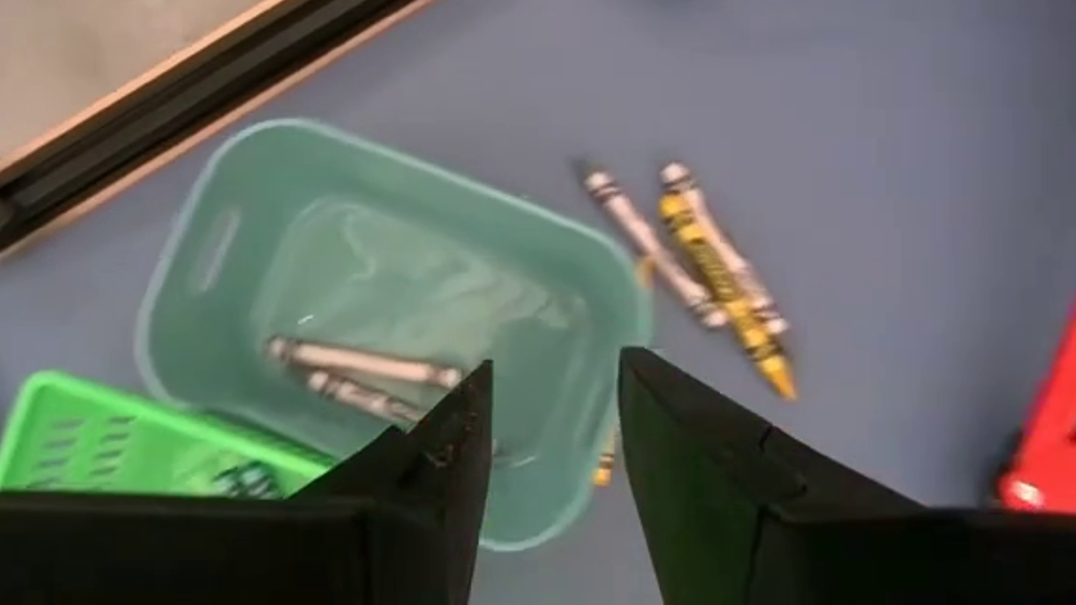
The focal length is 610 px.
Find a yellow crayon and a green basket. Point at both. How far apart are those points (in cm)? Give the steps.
Yellow crayon: pixel (677, 212), depth ≈ 24.6 cm
Green basket: pixel (91, 441), depth ≈ 23.1 cm
Gap across the image ≈ 24.5 cm
Depth gap = 24.6 − 23.1 = 1.5 cm
Distance = √(gap across the image² + depth gap²) = √(24.5² + 1.5²) = 24.5 cm
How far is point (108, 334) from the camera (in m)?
0.26
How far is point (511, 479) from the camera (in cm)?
23.9
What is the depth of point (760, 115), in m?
0.26
